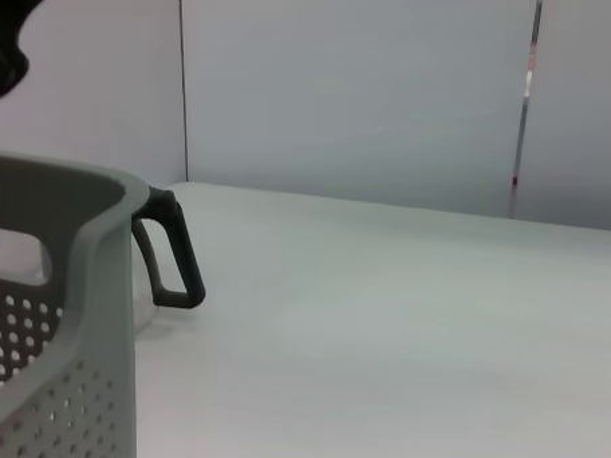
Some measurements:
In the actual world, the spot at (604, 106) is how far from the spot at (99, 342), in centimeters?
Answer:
approximately 70.3 centimeters
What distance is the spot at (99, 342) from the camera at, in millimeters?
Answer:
approximately 321 millimeters
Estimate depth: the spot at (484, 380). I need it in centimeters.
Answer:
approximately 56.2 centimeters
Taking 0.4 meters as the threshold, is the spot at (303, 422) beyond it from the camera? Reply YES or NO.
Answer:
YES
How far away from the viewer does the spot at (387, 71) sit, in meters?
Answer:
approximately 0.902 meters
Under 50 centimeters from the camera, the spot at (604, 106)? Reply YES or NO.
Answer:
NO
